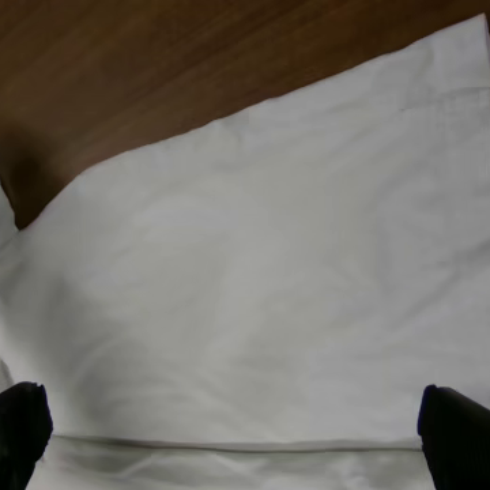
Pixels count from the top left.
How much farther forward along the gripper's axis is the white cloth at x=267, y=274 than the fingertips? Answer in a sentence.
Measured along the approach axis, the fingertips are short of the white cloth at x=267, y=274 by 20.5 centimeters.
Determine the left-right offset of the white cloth at x=267, y=274 from the fingertips. Answer in a sentence.
The off-center distance of the white cloth at x=267, y=274 from the gripper centerline is 2.2 centimeters right.
